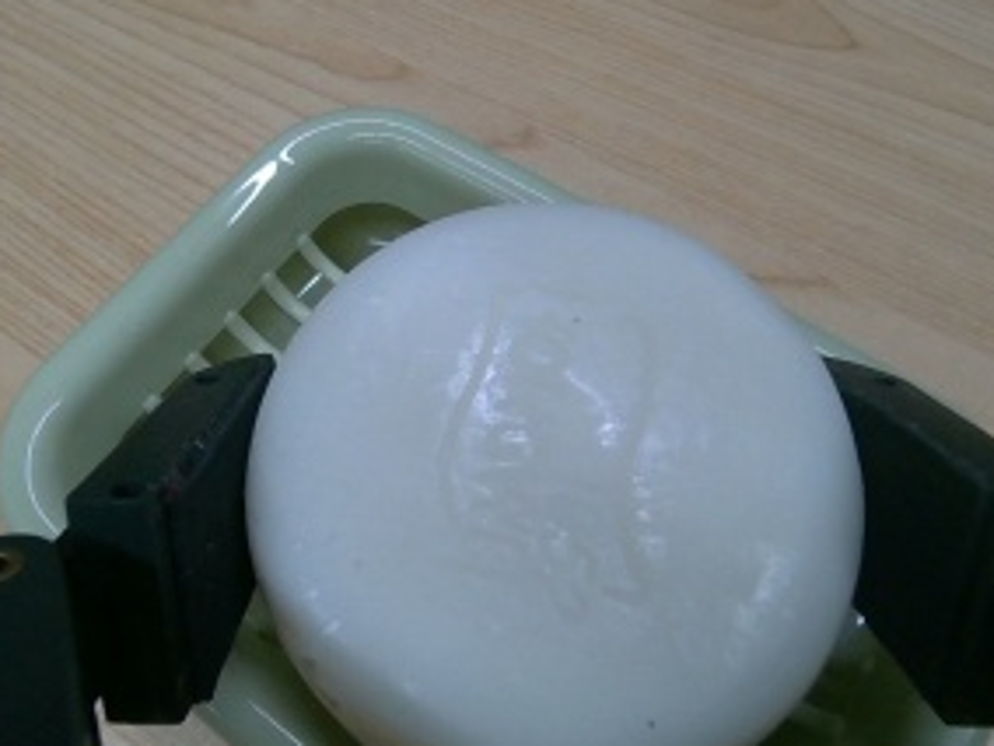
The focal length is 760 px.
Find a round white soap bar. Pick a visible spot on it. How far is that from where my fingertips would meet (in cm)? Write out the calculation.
Where the fingertips would meet: pixel (531, 422), depth ~ 11.2 cm
Round white soap bar: pixel (558, 506), depth ~ 6.9 cm
Ahead = object depth - fingertip depth = 6.9 - 11.2 = -4.3 cm
Right of the fingertips ~ -0.1 cm
Down from the fingertips ~ 0.5 cm
Distance = sqrt(ahead**2 + right**2 + down**2) = sqrt((-4.3)**2 + (-0.1)**2 + 0.5**2) = 4.3 cm
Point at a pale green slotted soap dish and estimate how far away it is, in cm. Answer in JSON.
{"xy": [365, 173], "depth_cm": 12.4}
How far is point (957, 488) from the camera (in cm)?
6.9
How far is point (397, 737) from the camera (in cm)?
6.5
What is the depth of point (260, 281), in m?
0.121
